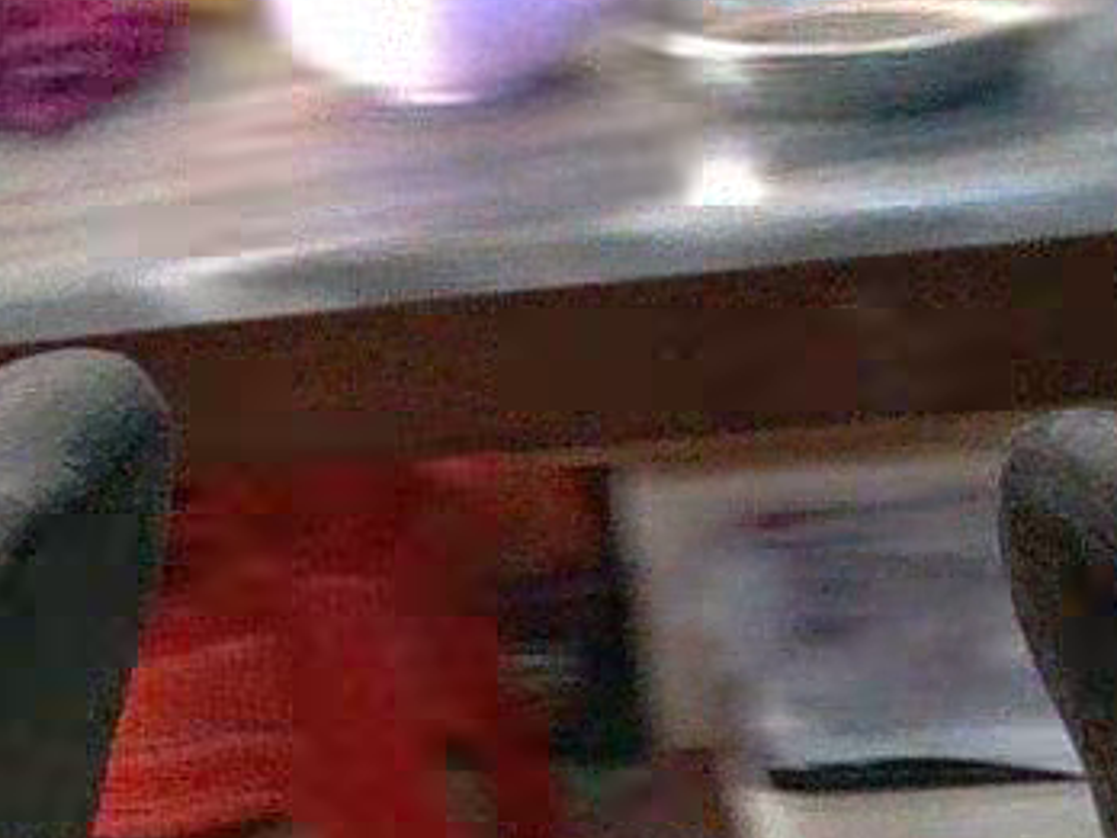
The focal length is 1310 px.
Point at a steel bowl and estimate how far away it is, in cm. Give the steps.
Position in the image: (887, 14)
Edges: (633, 14), (1086, 14)
Span in pixels = 1086 - 633 = 453 px
True span ~ 15.8 cm
Depth = focal length * true span / span in pixels = 1310 * 15.8 / 453 = 45.7 cm
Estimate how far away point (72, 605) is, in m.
0.08
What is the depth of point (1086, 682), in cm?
9.0
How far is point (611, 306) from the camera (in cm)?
38.1
